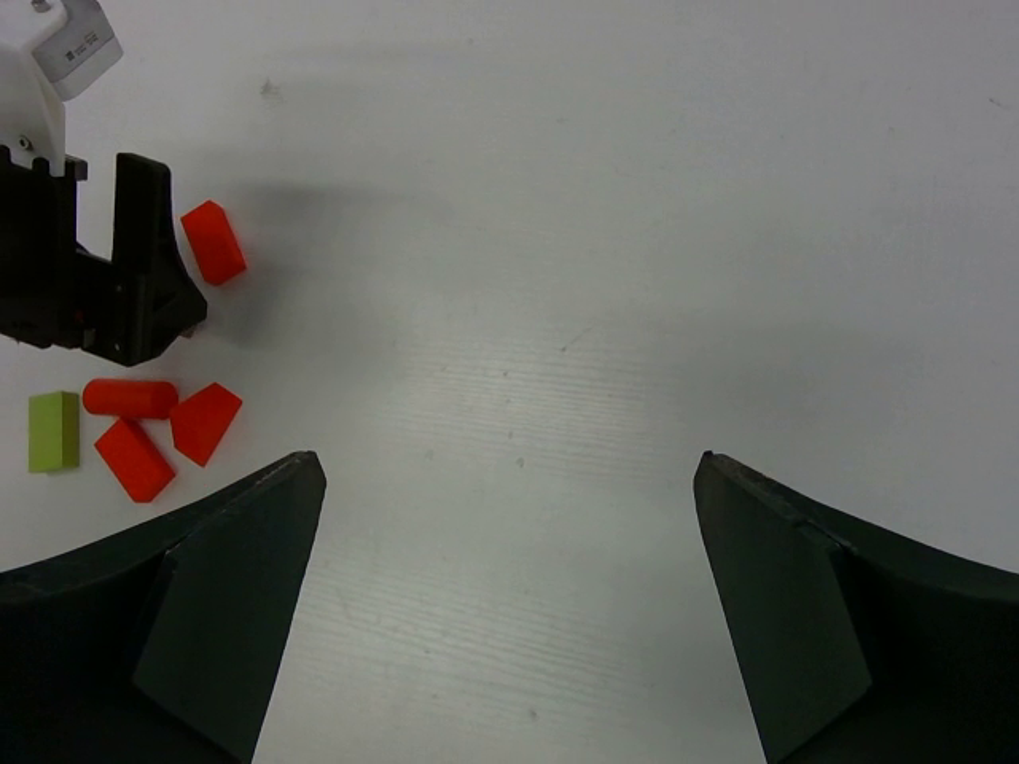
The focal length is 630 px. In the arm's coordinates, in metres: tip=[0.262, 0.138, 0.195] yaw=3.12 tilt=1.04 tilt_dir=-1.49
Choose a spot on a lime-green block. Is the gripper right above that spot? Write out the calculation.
Lime-green block: pixel (54, 409)
Where the gripper would land: (577, 481)
Error right in the picture ≈ -0.332 m
Error up in the picture ≈ 0.049 m
Picture right, in the arm's axes = (cos(yaw), sin(yaw)) = (cos(3.12), sin(3.12)) = (-1.000, 0.022)
Picture up, in the arm's axes = (-sin(yaw), cos(yaw)) = (-0.022, -1.000)
Move = error right · picture right + error up · picture up = -0.332 · (-1.000, 0.022) + 0.049 · (-0.022, -1.000) = (0.331, -0.056) m
New position = tip + move = (0.262, 0.138) + (0.331, -0.056) = (0.593, 0.082) m
Distance to move = √(0.331² + (-0.056)²) = 0.336 m
Lined up (within 0.02 m)? 0.336 ≥ 0.02, so no
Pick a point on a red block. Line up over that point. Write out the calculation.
Red block: pixel (124, 446)
Where the gripper would land: (577, 481)
Error right in the picture ≈ -0.277 m
Error up in the picture ≈ 0.024 m
Picture right, in the arm's axes = (cos(yaw), sin(yaw)) = (cos(3.12), sin(3.12)) = (-1.000, 0.022)
Picture up, in the arm's axes = (-sin(yaw), cos(yaw)) = (-0.022, -1.000)
Move = error right · picture right + error up · picture up = -0.277 · (-1.000, 0.022) + 0.024 · (-0.022, -1.000) = (0.276, -0.030) m
New position = tip + move = (0.262, 0.138) + (0.276, -0.030) = (0.538, 0.108) m
Distance to move = √(0.276² + (-0.030)²) = 0.278 m
Lined up to begin with (within 0.02 m)? 0.278 ≥ 0.02, so no
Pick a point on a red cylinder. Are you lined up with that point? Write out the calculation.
Red cylinder: pixel (132, 398)
Where the gripper would land: (577, 481)
Error right in the picture ≈ -0.265 m
Error up in the picture ≈ 0.052 m
Picture right, in the arm's axes = (cos(yaw), sin(yaw)) = (cos(3.12), sin(3.12)) = (-1.000, 0.022)
Picture up, in the arm's axes = (-sin(yaw), cos(yaw)) = (-0.022, -1.000)
Move = error right · picture right + error up · picture up = -0.265 · (-1.000, 0.022) + 0.052 · (-0.022, -1.000) = (0.264, -0.058) m
New position = tip + move = (0.262, 0.138) + (0.264, -0.058) = (0.526, 0.080) m
Distance to move = √(0.264² + (-0.058)²) = 0.270 m
Lined up (within 0.02 m)? 0.270 ≥ 0.02, so no
